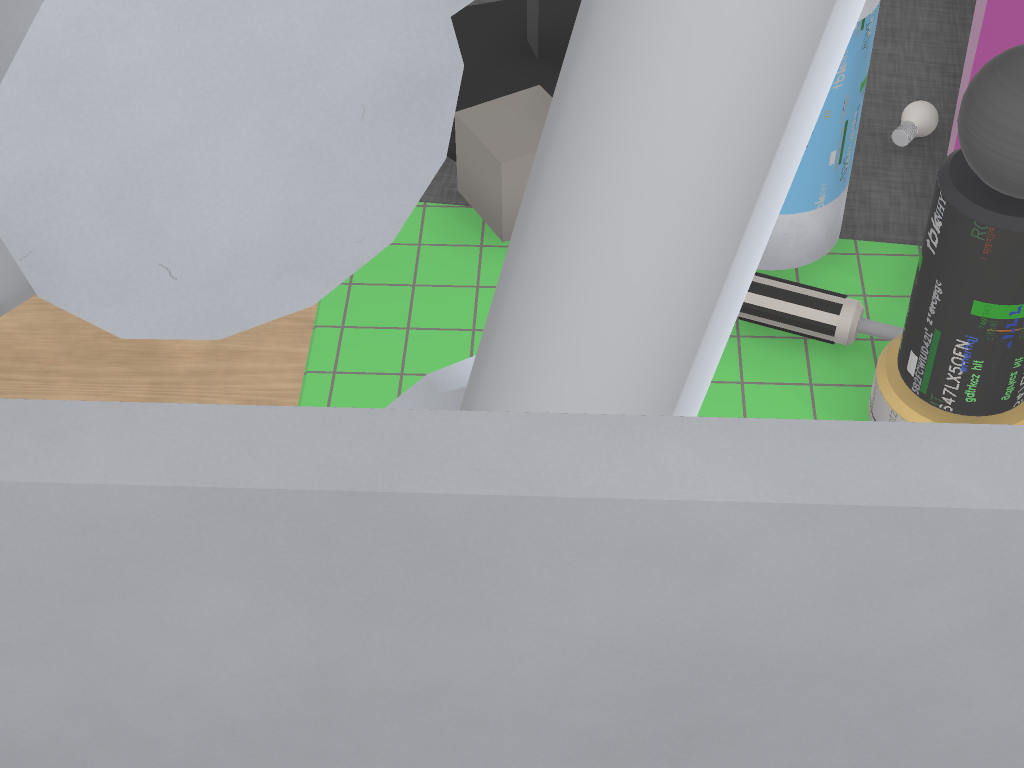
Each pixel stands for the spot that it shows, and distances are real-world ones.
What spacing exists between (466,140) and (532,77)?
0.421 ft

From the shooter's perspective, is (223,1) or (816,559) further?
(223,1)

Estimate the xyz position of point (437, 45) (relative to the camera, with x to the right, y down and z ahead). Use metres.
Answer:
(-0.016, -0.071, 0.334)

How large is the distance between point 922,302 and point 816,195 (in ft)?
0.467

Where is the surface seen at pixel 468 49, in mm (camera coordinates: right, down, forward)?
(-29, -220, 1050)

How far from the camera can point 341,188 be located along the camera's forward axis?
34.5 cm

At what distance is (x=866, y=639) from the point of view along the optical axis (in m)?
0.296

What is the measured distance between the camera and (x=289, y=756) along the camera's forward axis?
33.3 cm

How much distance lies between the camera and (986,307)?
72.0 cm

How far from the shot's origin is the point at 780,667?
30.3 cm

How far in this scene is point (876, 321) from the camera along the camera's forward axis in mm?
848

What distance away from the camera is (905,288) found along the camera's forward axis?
0.893 meters

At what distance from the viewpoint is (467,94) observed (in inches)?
39.87

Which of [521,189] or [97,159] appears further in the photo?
[521,189]

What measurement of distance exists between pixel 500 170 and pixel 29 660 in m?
0.607

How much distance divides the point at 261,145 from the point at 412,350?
534 millimetres

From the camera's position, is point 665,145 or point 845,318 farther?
point 845,318
